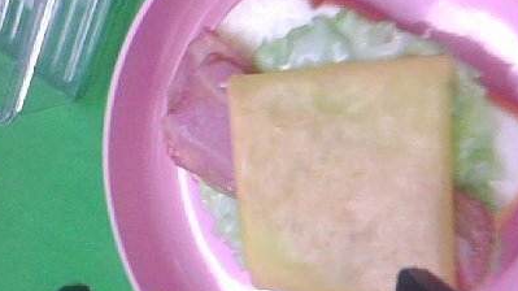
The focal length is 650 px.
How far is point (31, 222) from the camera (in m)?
0.37
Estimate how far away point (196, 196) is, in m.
0.29
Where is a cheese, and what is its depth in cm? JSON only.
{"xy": [344, 159], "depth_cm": 23.0}
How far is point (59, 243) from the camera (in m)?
0.36
